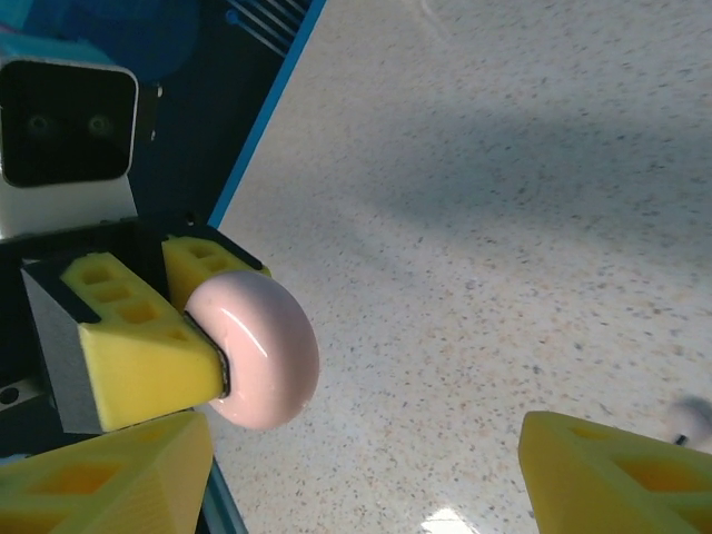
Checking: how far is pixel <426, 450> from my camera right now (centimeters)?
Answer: 28 cm
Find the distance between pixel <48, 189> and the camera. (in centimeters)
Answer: 15 cm
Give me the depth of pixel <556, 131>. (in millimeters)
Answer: 284 mm
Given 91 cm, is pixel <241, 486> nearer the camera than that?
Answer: yep
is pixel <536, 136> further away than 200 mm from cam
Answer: yep
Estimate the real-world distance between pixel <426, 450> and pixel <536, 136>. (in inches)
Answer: 9 in
